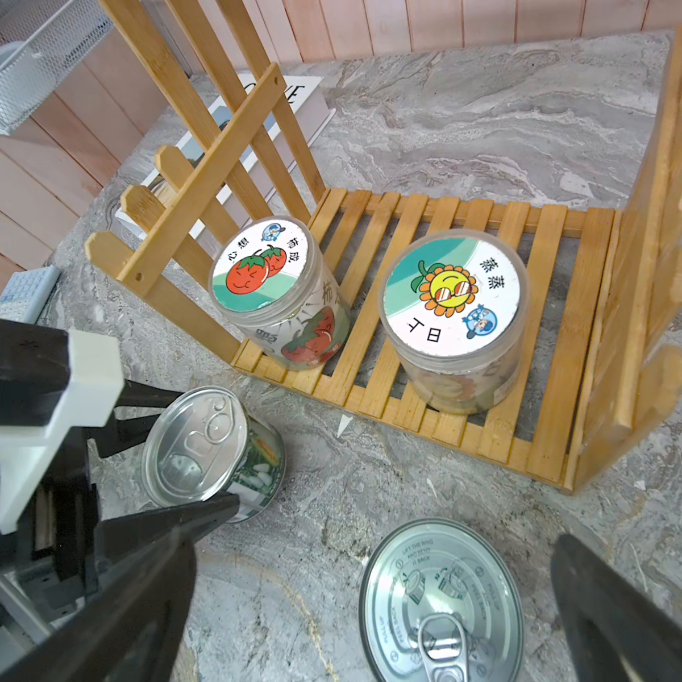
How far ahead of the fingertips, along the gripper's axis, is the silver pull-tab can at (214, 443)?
5.0 in.
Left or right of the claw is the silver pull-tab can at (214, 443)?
Left.
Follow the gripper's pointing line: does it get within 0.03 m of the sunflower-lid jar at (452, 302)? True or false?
False.
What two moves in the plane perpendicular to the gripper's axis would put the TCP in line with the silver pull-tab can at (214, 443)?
Left 4.0 in, down 3.1 in.
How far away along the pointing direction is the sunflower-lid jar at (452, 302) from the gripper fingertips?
5.3 in.
